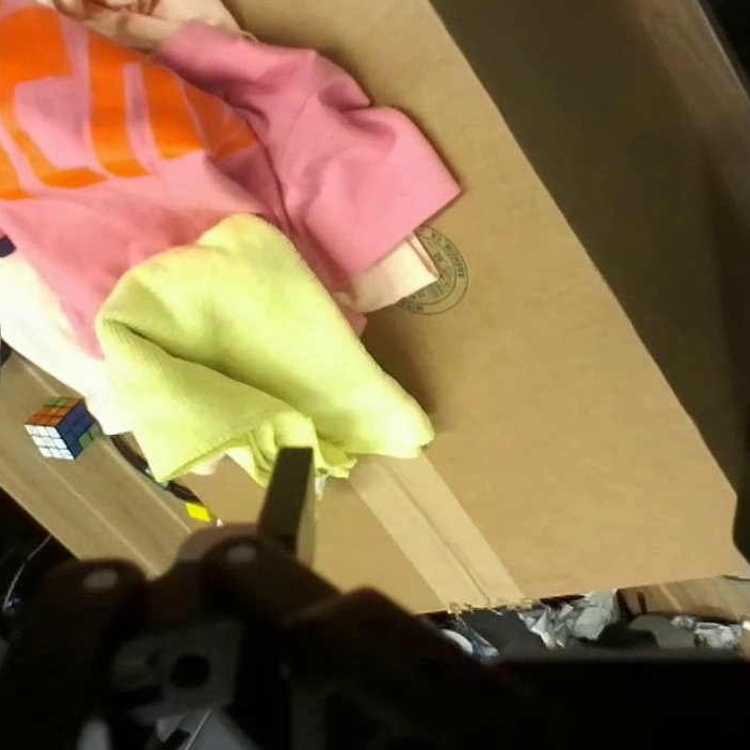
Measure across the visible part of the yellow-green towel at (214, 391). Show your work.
Real span ≈ 10.5 cm
Opposite edges: (133, 434), (346, 323)
Span in the image = √((346 - 133)² + (434 - 323)²) = 240 px
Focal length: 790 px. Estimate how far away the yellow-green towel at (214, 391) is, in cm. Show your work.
Distance = focal length · real span / span in the image = 790 · 10.5 / 240 = 34.6 cm
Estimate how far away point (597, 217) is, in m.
0.358
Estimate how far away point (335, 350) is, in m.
0.369
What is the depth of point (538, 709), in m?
0.076
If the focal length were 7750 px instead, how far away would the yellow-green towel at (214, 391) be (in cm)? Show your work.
Distance = focal length · real span / span in the image = 7750 · 10.5 / 240 = 339.1 cm
